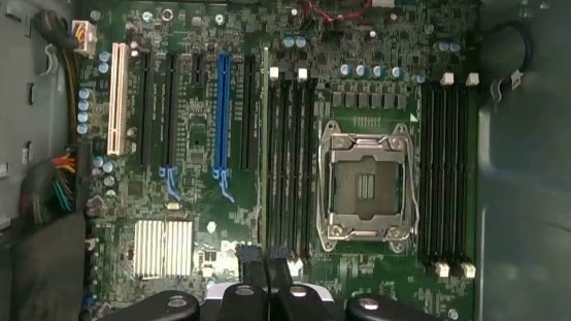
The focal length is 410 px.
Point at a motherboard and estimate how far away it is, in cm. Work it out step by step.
Location: (269, 126)
Opposite edges: (93, 153), (474, 158)
Size in pixels = √((474 − 93)² + (158 − 153)²) = 381 px
Real size ≈ 30.4 cm
Distance from the camera = focal length × real size ÷ size in pixels = 410 × 30.4 ÷ 381 = 32.7 cm
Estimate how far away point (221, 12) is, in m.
0.328
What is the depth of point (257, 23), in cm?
32.8
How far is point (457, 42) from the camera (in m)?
0.328
